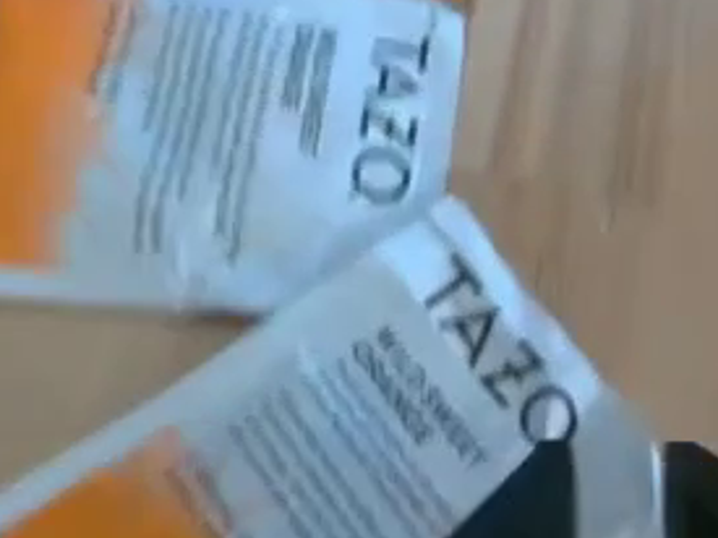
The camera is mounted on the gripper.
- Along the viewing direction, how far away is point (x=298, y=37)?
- Close to 16.2 centimeters.
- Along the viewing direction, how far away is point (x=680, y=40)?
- Close to 15.8 centimeters.
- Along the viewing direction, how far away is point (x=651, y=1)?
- Close to 16.2 centimeters.
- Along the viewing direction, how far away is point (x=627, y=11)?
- Close to 16.2 centimeters.
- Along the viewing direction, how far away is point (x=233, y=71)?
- Close to 16.0 centimeters.
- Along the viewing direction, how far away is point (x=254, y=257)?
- Close to 14.5 centimeters.
